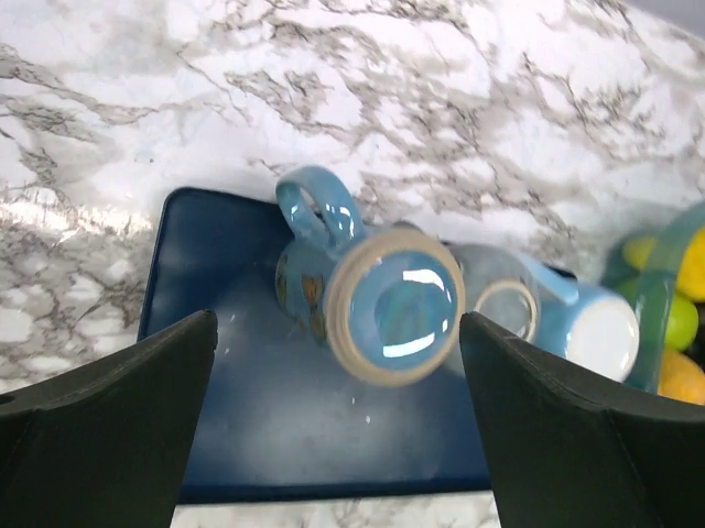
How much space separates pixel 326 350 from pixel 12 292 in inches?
7.78

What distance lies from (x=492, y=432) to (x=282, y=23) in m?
0.300

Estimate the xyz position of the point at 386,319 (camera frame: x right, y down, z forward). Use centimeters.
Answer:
(1.6, 2.6, 22.0)

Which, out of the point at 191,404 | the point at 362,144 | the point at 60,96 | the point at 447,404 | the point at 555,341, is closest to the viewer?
the point at 191,404

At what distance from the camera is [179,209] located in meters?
0.287

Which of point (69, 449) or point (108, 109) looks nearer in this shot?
point (69, 449)

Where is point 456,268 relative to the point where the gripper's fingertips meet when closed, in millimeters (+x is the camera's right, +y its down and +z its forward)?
(62, -19, 88)

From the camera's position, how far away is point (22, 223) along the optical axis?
0.258 metres

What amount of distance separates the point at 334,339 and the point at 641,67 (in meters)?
0.438

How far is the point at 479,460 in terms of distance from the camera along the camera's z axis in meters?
0.395

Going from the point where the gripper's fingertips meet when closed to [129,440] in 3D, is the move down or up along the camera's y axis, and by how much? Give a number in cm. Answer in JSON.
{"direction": "down", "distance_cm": 1.9}

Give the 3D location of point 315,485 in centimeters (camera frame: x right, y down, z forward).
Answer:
(-3.1, 17.1, 33.8)

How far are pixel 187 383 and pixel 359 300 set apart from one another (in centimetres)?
10.4

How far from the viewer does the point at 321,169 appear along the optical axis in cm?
23.4

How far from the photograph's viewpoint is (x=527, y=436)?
9.4 centimetres

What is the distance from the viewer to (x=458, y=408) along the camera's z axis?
382mm

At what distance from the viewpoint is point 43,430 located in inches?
2.69

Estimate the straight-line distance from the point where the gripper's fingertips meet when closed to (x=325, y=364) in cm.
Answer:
19.3

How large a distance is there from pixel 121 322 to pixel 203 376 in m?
0.178

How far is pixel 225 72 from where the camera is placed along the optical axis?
0.956 feet

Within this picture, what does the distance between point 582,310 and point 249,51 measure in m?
0.295

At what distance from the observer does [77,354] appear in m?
0.274

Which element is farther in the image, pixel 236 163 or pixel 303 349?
pixel 303 349

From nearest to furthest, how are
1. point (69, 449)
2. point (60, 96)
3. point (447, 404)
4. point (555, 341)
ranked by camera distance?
point (69, 449) < point (60, 96) < point (555, 341) < point (447, 404)

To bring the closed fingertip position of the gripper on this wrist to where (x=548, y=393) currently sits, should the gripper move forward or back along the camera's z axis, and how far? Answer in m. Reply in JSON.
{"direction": "back", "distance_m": 0.066}

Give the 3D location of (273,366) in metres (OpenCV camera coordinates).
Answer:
(-0.061, 0.072, 0.319)

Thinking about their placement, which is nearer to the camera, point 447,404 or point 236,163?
point 236,163
